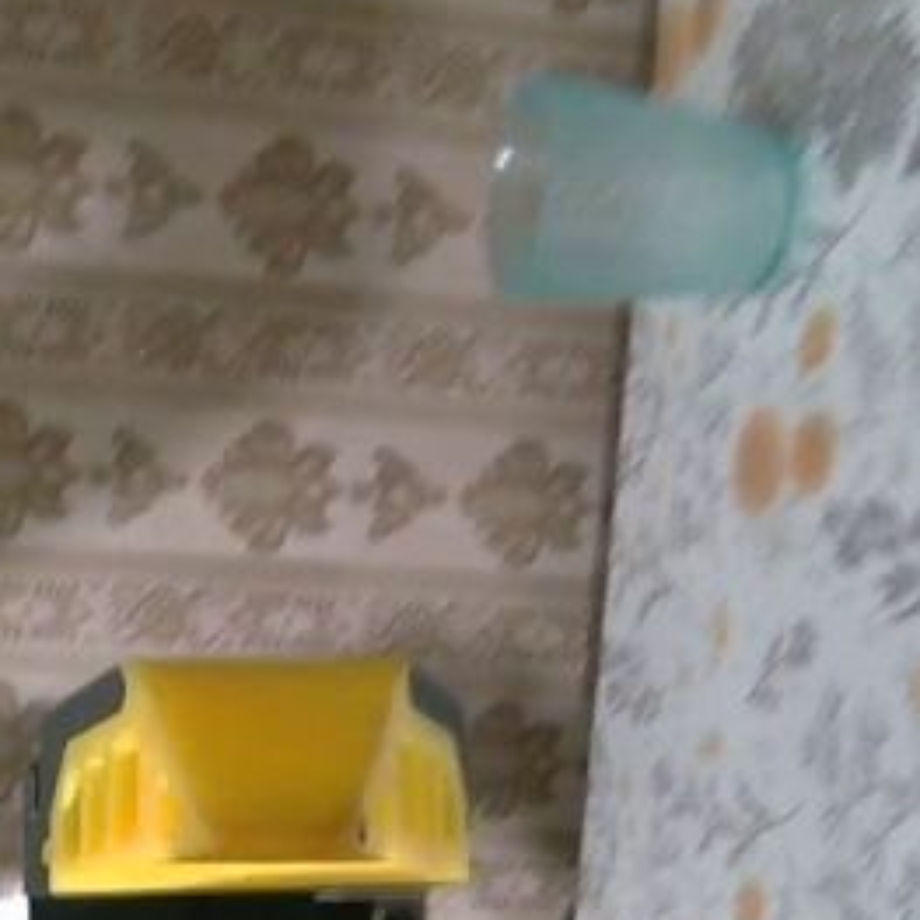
- For a two-finger grasp, how wide is the teal cup?
- About 0.066 m across.
